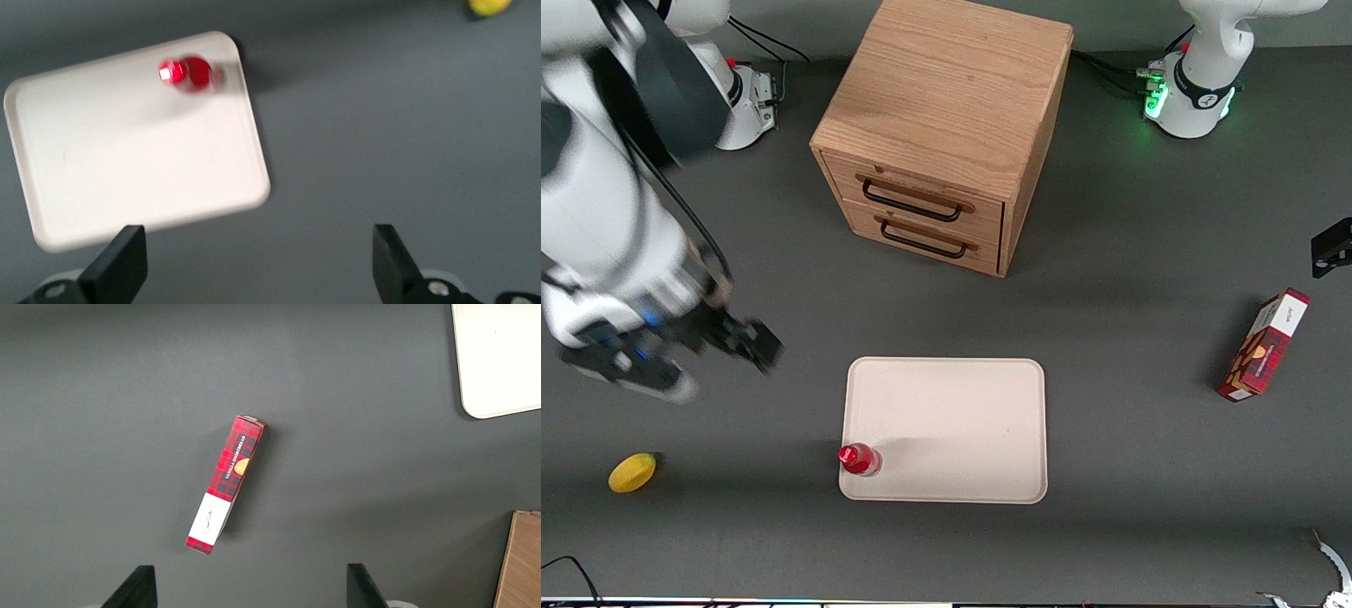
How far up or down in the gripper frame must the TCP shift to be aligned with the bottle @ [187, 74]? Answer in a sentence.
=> Move 1.7 inches up.
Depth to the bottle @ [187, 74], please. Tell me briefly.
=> Roughly 17.7 inches.
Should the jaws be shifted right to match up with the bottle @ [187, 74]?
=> no
